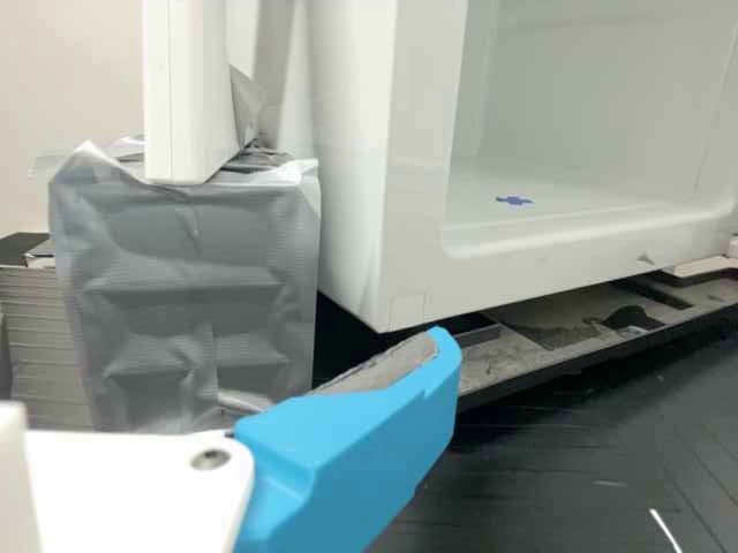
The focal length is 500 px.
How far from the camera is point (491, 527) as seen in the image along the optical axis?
0.18 metres

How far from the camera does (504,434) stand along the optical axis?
0.22 metres

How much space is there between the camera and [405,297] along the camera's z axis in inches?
8.79

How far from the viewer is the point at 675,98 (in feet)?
1.24

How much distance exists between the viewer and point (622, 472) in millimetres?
204

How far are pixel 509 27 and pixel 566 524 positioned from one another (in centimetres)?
46.2

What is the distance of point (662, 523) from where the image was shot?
7.12 inches

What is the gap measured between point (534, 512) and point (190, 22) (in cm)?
20.6

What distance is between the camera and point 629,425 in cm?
23.3

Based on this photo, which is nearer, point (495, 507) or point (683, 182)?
point (495, 507)

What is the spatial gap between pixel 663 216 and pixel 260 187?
0.889 ft

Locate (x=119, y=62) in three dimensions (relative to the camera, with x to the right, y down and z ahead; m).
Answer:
(-0.406, -0.342, 0.812)

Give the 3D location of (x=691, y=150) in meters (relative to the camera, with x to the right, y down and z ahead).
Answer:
(0.232, -0.092, 0.372)

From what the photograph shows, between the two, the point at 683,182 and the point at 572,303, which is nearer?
the point at 572,303

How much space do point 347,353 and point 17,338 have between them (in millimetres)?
191

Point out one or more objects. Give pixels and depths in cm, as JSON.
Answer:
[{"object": "block", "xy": [186, 300], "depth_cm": 19.4}, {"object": "white post", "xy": [186, 93], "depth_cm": 16.8}]

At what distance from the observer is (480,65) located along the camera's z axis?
521 mm

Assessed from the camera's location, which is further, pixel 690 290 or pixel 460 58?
pixel 690 290
